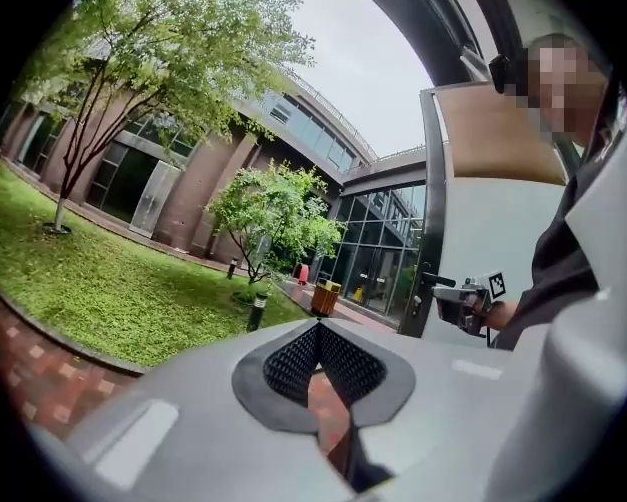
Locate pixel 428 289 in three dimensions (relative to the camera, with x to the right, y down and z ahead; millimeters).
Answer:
(418, 142, 462)

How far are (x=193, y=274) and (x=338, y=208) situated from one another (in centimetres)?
694.5

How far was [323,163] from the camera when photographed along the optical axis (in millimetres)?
6669

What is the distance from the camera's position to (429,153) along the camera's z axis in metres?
0.576

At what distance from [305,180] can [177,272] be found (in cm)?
316.0

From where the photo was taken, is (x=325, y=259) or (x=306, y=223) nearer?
(x=306, y=223)

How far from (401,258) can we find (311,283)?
412.4 cm

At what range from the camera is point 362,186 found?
6.530m

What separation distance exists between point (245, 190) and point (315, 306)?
2.700 meters

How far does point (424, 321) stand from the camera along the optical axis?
44.0cm

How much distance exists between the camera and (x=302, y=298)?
4247 millimetres

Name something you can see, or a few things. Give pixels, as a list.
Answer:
- door [484, 226]

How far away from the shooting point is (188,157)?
158.14 inches

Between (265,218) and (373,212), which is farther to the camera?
(373,212)

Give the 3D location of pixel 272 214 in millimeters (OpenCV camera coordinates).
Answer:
(-649, -577, 2306)

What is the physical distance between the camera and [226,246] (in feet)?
16.737

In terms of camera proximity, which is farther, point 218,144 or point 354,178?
point 354,178

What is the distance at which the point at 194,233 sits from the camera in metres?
4.514
